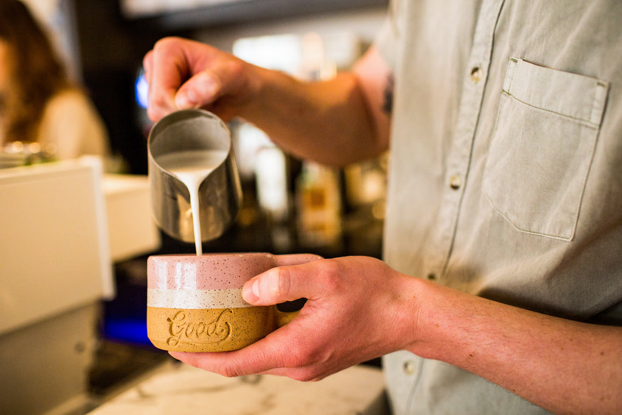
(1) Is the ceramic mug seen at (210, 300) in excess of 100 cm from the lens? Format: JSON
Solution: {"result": false}
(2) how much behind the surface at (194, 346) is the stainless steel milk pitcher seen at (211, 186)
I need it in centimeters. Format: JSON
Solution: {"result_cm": 8.9}
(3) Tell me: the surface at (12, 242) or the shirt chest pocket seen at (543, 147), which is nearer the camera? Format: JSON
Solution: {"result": "shirt chest pocket seen at (543, 147)"}
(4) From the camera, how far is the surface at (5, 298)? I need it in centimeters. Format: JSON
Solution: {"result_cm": 65.5}
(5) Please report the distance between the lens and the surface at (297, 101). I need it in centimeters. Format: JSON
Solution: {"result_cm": 69.3}
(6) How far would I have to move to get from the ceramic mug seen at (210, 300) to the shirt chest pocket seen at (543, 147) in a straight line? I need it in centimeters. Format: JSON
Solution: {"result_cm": 26.7}
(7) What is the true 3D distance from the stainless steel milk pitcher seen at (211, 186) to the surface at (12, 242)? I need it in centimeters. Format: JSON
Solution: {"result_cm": 23.1}
